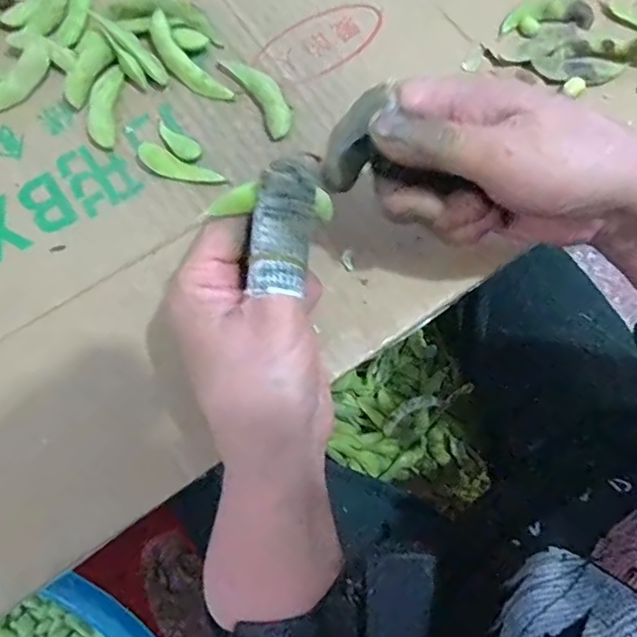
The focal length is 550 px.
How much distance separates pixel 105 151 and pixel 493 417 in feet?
1.340

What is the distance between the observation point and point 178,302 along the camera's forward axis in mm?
228

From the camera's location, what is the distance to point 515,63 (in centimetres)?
34.4

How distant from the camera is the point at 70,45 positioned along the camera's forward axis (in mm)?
328

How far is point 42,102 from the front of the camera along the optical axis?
0.323 meters

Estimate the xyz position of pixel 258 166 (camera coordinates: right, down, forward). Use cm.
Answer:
(-3.5, -8.9, 32.2)

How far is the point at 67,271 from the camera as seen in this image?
0.298 m

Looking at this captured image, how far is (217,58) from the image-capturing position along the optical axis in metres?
0.338

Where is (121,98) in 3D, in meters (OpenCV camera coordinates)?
(-0.118, -0.132, 0.329)

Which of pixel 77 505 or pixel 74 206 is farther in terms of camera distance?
pixel 74 206

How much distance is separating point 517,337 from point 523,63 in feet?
0.817

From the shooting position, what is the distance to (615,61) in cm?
34.9

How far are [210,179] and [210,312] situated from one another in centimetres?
12.0

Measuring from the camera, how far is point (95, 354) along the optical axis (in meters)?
0.283

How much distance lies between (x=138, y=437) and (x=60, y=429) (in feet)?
0.123

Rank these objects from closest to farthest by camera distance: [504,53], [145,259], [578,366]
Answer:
[145,259], [504,53], [578,366]

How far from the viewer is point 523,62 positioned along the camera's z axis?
1.124 feet

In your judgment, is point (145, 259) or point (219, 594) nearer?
point (219, 594)

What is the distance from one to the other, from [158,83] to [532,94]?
218 mm

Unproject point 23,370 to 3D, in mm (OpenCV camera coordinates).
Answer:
(-149, 27, 278)

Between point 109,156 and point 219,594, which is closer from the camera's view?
point 219,594

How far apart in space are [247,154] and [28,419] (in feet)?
0.609

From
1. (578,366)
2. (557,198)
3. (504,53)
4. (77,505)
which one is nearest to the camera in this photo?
(557,198)
